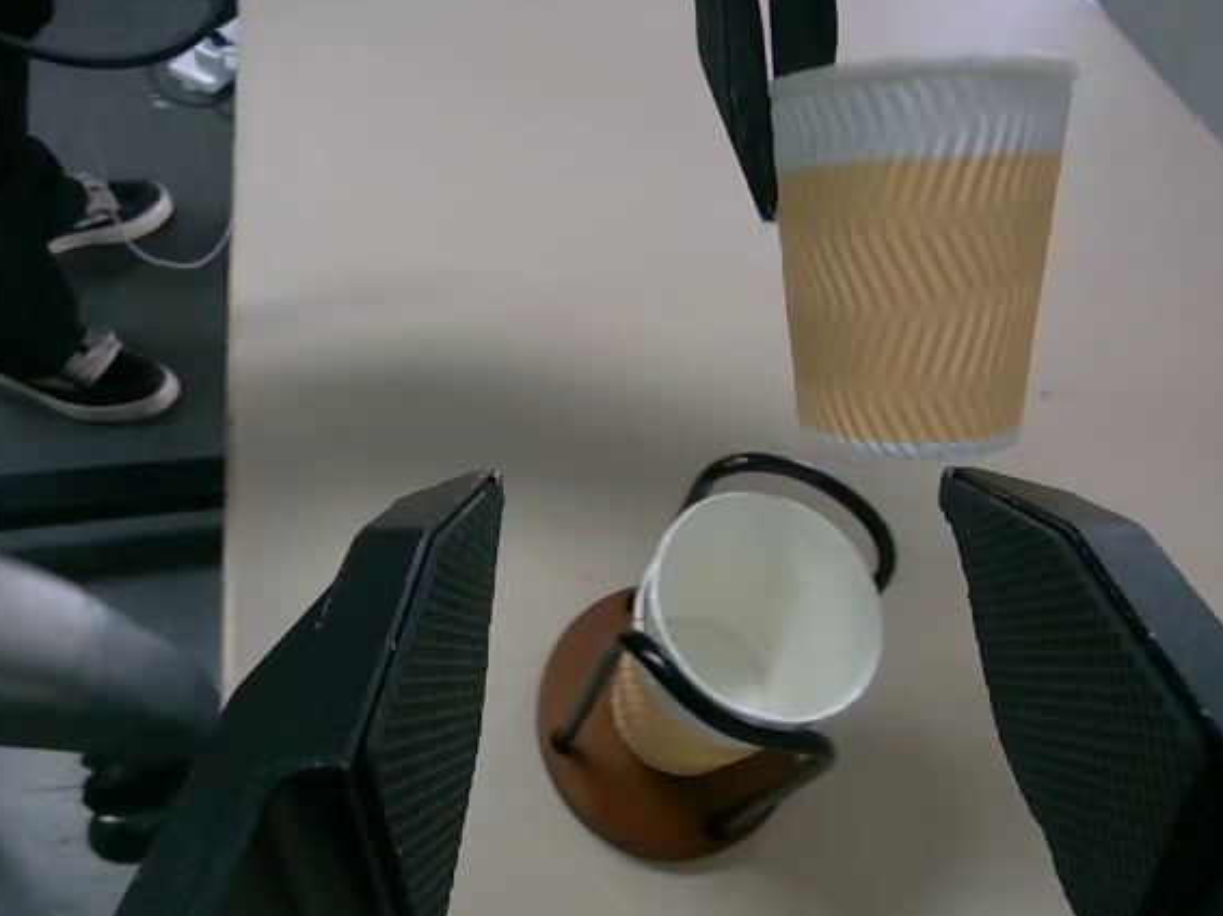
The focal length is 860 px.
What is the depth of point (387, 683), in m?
0.064
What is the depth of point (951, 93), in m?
0.169
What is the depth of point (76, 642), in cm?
50.1
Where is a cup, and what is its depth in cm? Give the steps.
Pixel: (919, 165)
Endpoints: (922, 62), (940, 455)
Apparent size = sqrt((940 - 922)^2 + (455 - 62)^2) = 393 px
Real size: about 8.5 cm
Depth = focal length * real size / apparent size = 860 * 8.5 / 393 = 18.6 cm
